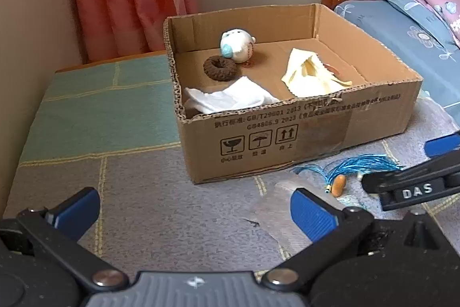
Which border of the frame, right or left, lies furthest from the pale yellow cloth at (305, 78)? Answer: Left
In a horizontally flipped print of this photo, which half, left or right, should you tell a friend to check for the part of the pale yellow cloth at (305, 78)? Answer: Left
